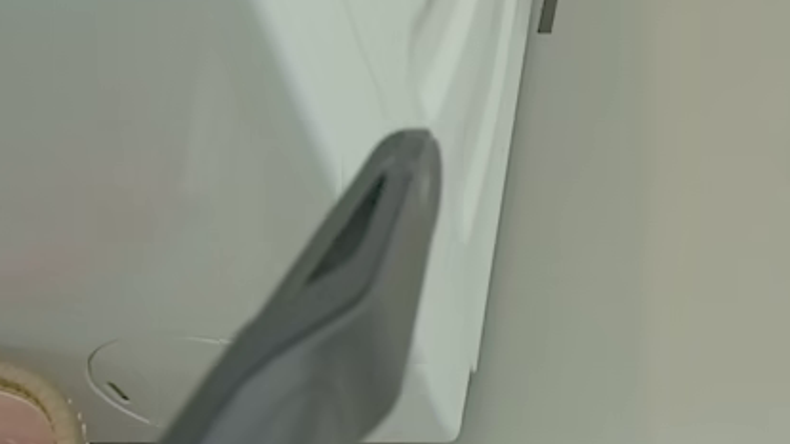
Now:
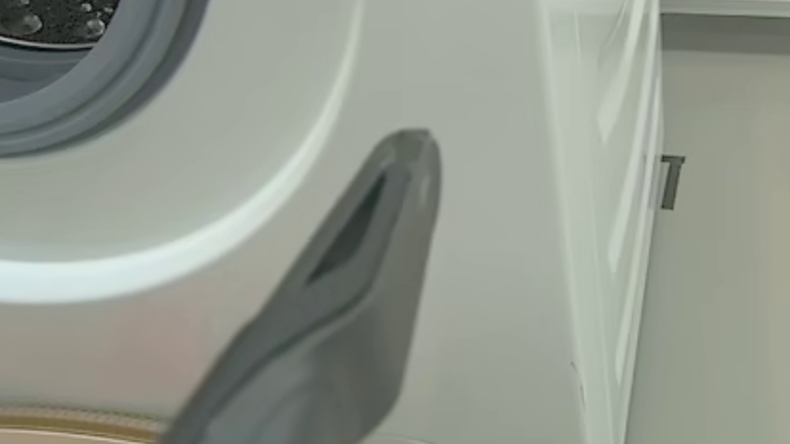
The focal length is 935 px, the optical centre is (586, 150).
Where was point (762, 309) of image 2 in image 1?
[644, 140]
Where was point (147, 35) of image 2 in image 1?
out of view
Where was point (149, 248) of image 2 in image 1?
out of view
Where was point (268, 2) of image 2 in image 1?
out of view
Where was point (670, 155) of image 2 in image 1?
out of view
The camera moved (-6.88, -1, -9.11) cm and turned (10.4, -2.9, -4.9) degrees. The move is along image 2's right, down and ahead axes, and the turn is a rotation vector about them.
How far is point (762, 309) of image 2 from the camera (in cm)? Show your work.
In image 1: (644, 140)
Lens distortion: small
Corrected for the turn = (644, 140) rotated by (-10.4, 2.9, 4.9) degrees = (686, 319)
Shift in x = 686 - 762 = -76 px
Pixels from centre = 686 - 586 = 100 px
Depth = (focal length * move right - pixels from centre * move ahead) / shift = (935 * (-6.88) - 100 * (-9.11)) / (-76) = (-6432.8 - (-911)) / (-76) = -5521.8 / (-76) = 72.7 cm
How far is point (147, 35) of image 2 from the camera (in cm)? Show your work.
In image 1: out of view, so can't triangulate
Depth by eye ~ 37.4 cm
